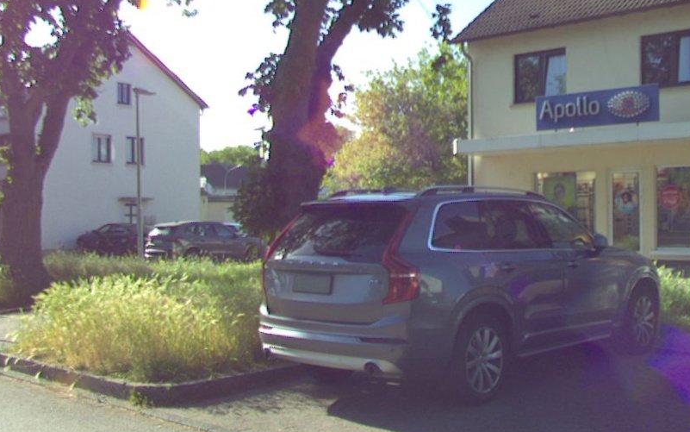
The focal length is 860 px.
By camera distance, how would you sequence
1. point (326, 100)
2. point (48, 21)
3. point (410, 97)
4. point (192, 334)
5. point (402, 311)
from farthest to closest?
point (410, 97) → point (48, 21) → point (326, 100) → point (192, 334) → point (402, 311)

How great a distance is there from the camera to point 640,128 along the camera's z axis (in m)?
18.4

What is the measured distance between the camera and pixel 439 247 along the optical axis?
22.2ft

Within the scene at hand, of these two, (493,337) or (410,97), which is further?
(410,97)

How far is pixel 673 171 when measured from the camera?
1982 centimetres

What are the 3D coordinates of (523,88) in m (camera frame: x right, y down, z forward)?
(5.09, -3.53, 24.08)

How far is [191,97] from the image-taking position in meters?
46.0

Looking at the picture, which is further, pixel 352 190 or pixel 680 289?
pixel 680 289

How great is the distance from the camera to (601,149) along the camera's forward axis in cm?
2059

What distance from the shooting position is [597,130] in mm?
19048

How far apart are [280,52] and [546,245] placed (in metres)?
3.99

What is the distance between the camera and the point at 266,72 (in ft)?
33.0

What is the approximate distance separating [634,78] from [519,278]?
14.4 metres

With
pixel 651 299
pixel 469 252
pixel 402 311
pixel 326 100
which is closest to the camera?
pixel 402 311

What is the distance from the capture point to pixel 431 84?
165 ft

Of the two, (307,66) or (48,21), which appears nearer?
(307,66)

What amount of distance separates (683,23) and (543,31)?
11.9ft

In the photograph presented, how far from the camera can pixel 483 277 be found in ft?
22.4

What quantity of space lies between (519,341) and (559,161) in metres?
14.9

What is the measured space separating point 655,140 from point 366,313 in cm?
1514

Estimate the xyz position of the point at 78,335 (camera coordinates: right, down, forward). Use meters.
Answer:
(-2.72, 1.19, 9.08)

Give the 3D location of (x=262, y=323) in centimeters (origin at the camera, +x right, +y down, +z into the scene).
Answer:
(-69, 89, 739)

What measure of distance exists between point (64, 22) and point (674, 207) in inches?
548
